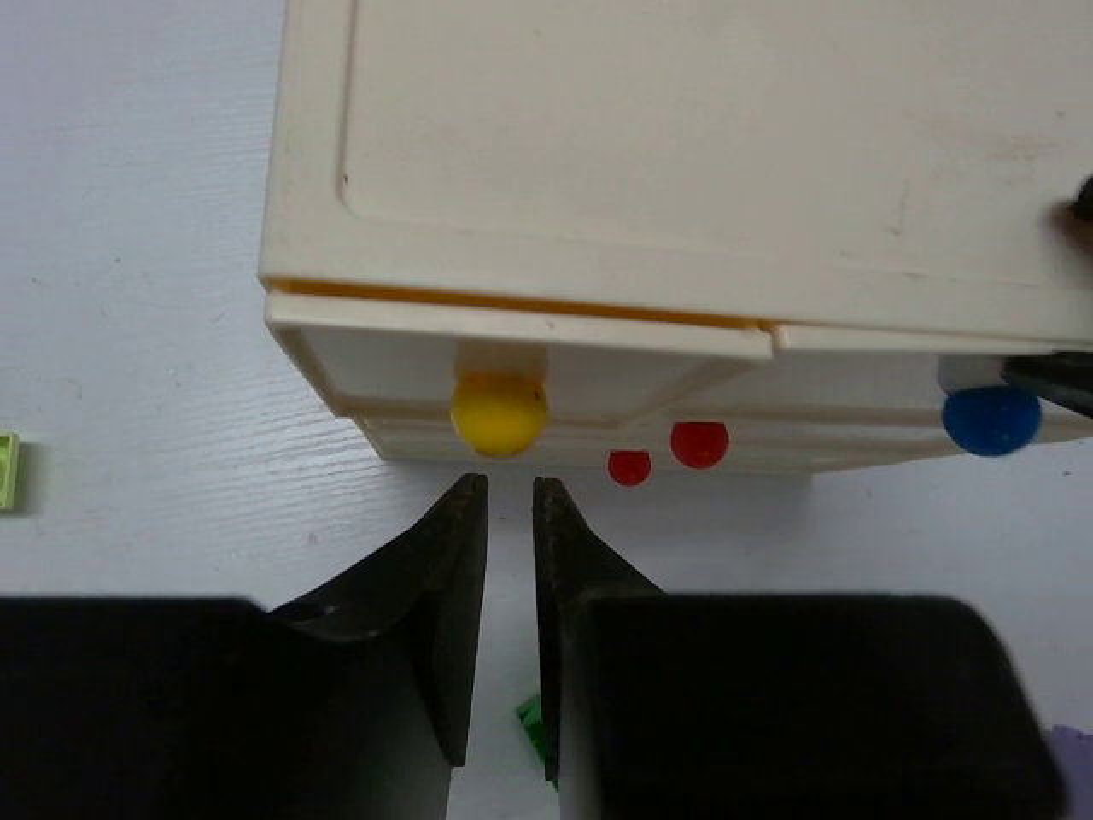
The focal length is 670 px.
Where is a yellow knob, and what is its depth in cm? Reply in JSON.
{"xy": [499, 410], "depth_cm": 12.8}
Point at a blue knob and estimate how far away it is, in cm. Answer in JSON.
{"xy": [993, 422], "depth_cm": 13.2}
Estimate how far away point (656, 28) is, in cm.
10.7
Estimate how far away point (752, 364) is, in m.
0.106
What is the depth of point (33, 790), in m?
0.029
